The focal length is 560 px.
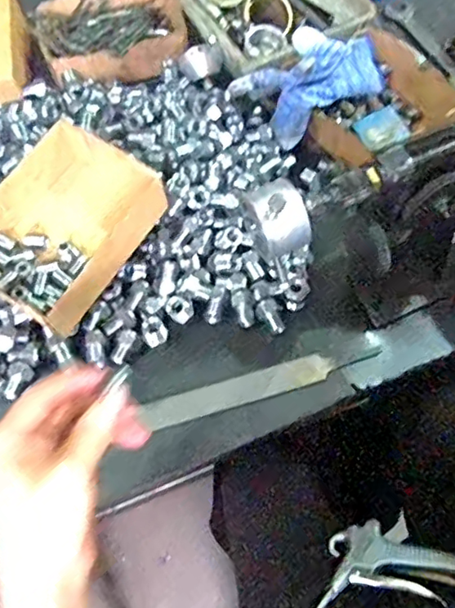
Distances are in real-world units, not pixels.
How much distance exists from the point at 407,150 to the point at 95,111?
14.42 inches

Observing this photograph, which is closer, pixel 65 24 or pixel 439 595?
pixel 439 595

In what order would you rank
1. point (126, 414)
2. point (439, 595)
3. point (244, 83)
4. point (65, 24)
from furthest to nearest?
point (65, 24)
point (244, 83)
point (439, 595)
point (126, 414)

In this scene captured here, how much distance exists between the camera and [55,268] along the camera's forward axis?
48.5 cm

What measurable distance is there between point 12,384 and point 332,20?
55.4 centimetres

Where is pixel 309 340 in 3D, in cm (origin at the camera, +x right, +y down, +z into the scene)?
(7.4, 3.3, 50.6)

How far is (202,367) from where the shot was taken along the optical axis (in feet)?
1.652

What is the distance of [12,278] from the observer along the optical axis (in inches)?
18.44

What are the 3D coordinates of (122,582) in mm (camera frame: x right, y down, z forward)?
(-173, 458, 929)

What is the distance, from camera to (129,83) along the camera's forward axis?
0.642m

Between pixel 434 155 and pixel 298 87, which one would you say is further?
pixel 298 87

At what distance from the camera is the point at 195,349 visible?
50.9 cm

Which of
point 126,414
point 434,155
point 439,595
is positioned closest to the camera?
point 126,414

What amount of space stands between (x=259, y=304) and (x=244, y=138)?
8.28 inches

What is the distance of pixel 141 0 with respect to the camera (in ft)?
2.327

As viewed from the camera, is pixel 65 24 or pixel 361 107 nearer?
pixel 361 107

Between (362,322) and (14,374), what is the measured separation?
0.311 meters

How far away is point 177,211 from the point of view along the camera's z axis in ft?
1.778

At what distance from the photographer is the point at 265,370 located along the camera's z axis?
0.495 meters

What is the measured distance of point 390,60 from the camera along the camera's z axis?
62.5cm

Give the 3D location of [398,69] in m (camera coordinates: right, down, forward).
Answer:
(0.193, -0.264, 0.627)

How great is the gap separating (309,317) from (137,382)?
0.165 m

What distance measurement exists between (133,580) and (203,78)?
2.581ft
